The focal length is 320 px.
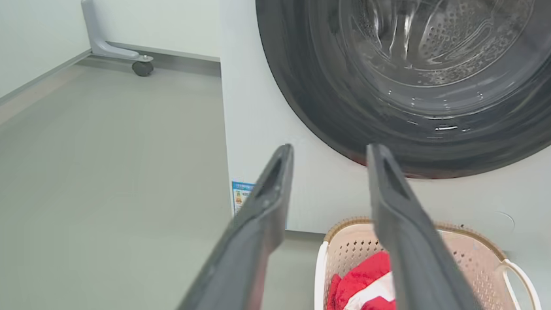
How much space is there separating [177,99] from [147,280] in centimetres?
66.2

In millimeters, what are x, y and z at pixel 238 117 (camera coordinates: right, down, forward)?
(-55, -58, 501)

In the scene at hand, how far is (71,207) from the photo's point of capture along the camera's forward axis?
2.382 ft

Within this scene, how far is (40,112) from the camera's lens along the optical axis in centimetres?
100.7

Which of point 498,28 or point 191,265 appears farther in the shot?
point 191,265

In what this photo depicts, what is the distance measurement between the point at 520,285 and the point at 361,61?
0.570 m

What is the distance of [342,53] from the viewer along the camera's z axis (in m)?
0.412

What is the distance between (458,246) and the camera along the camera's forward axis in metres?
0.492

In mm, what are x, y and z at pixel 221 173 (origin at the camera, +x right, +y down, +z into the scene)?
(-129, 45, 824)

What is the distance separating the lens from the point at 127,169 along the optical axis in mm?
828

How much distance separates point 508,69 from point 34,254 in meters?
0.854

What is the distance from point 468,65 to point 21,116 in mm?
1113

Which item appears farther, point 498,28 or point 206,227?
point 206,227

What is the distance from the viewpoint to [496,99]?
0.418 metres

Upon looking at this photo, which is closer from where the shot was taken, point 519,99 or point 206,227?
point 519,99

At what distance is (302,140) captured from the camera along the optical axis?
1.639 ft

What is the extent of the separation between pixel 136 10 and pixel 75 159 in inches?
25.40

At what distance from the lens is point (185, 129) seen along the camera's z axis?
0.976m

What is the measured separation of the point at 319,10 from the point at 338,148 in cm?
19.4

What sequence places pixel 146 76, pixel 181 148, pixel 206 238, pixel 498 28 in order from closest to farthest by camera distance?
pixel 498 28 → pixel 206 238 → pixel 181 148 → pixel 146 76

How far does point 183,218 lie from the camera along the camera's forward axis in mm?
712

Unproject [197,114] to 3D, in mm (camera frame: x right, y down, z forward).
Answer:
(-239, -127, 1045)

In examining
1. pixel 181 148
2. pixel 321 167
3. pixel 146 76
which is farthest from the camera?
pixel 146 76
